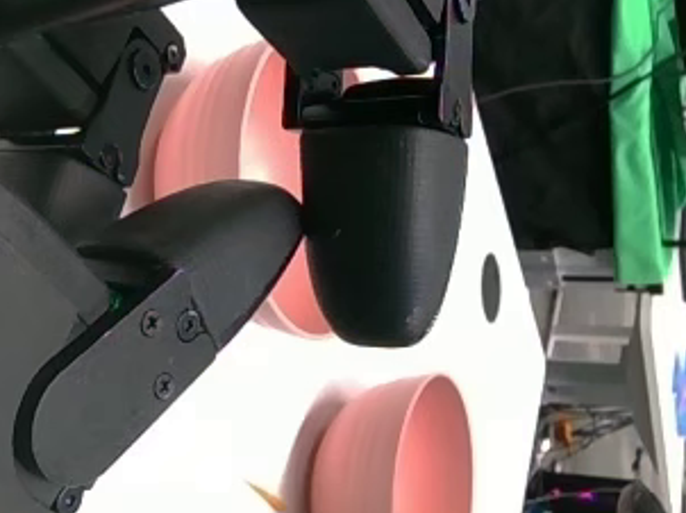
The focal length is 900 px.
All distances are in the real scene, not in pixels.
- Between the point at 600,123 and the point at 603,164, what's the distance? Answer in a sentence.
- The point at 600,123 and the point at 603,164 sit about 6 cm from each other.
- What distance is the point at 471,216 from the camera at? Answer in a sentence.
- In camera coordinates, the point at 471,216 has a depth of 72 cm.
- Tell me the distance from the viewpoint to the point at 266,148. Answer in a sentence.
- From the lens, the point at 266,148 is about 40 cm away.
- How far does the point at 266,148 sit from the point at 555,212? Answer in a sentence.
- A straight line from the point at 555,212 to the point at 266,148 would be 81 cm long.
- How far away does the point at 555,212 sit from the point where this was shot? Answer in a sentence.
- The point at 555,212 appears at a camera distance of 115 cm.
- Tell me the distance from the viewpoint to the point at 600,123. Answer in a sentence.
- The distance between the lens and the point at 600,123 is 105 cm.
- In this image, which is closer: the point at 603,164 or the point at 246,409? Answer in a sentence.
- The nearer to the camera, of the point at 603,164 and the point at 246,409, is the point at 246,409.
